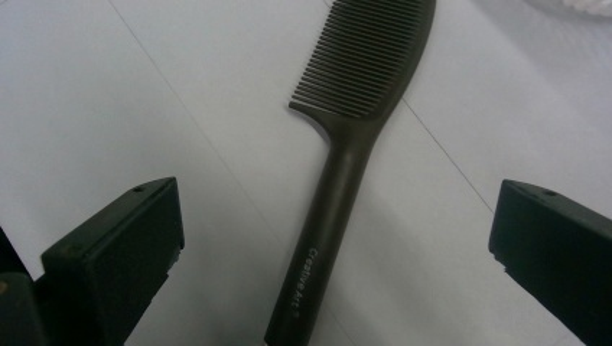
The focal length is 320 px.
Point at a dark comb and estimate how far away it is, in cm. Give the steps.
Location: (358, 75)
Edges: (322, 33), (410, 72)
Apparent size = sqrt((410 - 322)**2 + (72 - 33)**2) = 96 px
Physical size ~ 4.9 cm
Distance = focal length * physical size / apparent size = 320 * 4.9 / 96 = 16.3 cm
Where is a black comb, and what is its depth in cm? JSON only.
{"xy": [370, 46], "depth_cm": 15.6}
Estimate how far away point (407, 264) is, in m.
0.150
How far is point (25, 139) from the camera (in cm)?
15.9
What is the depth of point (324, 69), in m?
0.158
